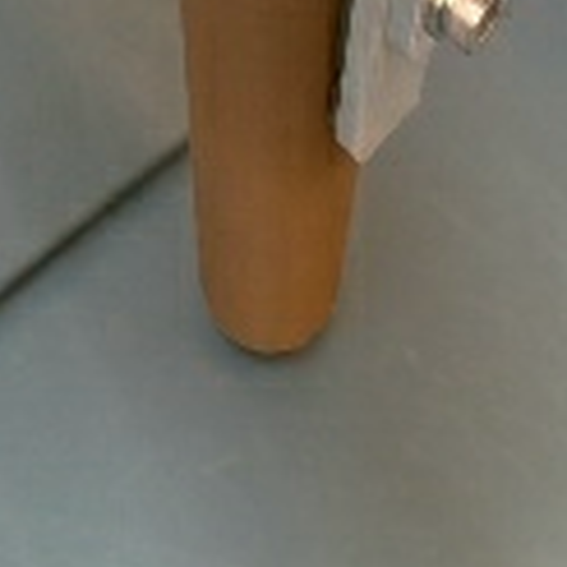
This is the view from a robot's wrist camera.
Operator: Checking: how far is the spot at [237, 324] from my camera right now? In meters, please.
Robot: approximately 0.197 m
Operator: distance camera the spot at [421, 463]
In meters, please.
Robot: approximately 0.198 m
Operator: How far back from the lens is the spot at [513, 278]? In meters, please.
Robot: approximately 0.221 m
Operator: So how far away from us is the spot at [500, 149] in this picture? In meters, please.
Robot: approximately 0.241 m
